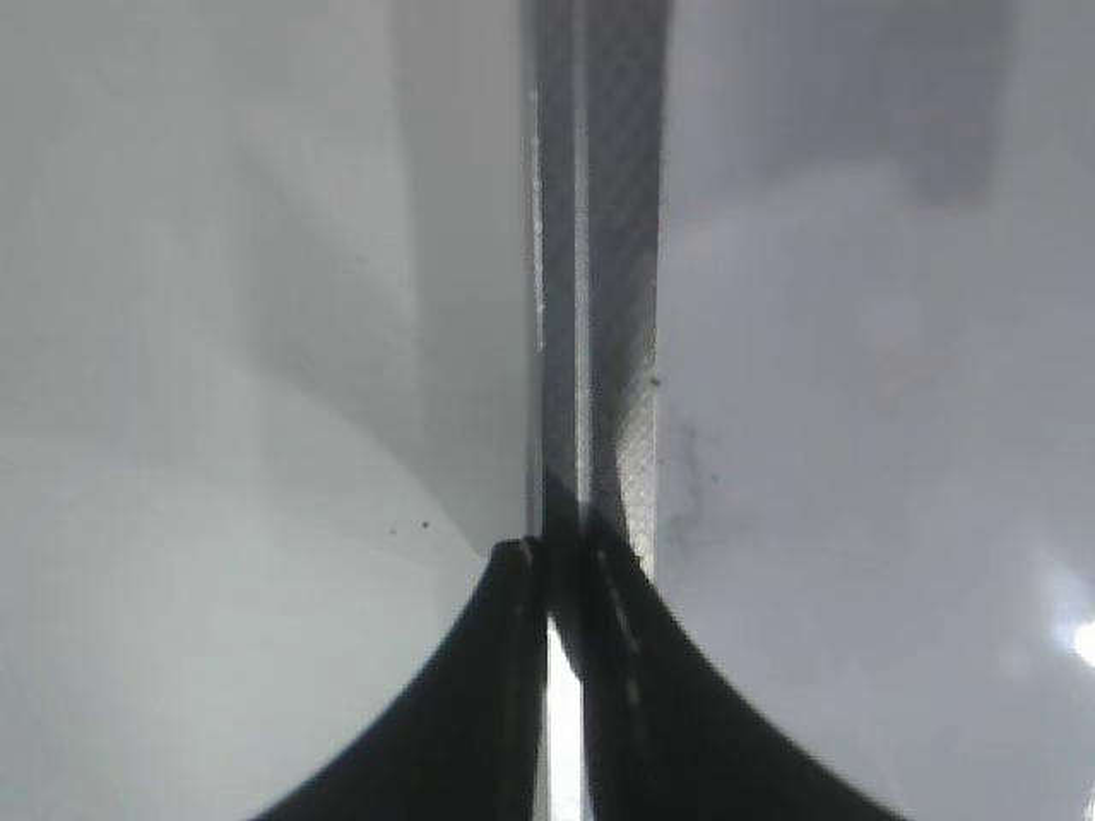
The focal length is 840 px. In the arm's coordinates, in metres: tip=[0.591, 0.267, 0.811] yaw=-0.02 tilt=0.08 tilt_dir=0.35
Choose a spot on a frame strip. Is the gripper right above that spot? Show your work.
Frame strip: pixel (599, 257)
Spot straight below the gripper: (560, 587)
Error right in the picture ≈ 0.004 m
Error up in the picture ≈ 0.052 m
Picture right, in the arm's axes = (cos(yaw), sin(yaw)) = (cos(-0.02), sin(-0.02)) = (1.000, -0.020)
Picture up, in the arm's axes = (-sin(yaw), cos(yaw)) = (0.020, 1.000)
Move = error right * picture right + error up * picture up = 0.004 * (1.000, -0.020) + 0.052 * (0.020, 1.000) = (0.005, 0.052) m
New position = tip + move = (0.591, 0.267) + (0.005, 0.052) = (0.596, 0.319) m
Distance to move = sqrt(0.005^2 + 0.052^2) = 0.052 m
Lined up (within 0.02 m)? 0.052 >= 0.02, so no
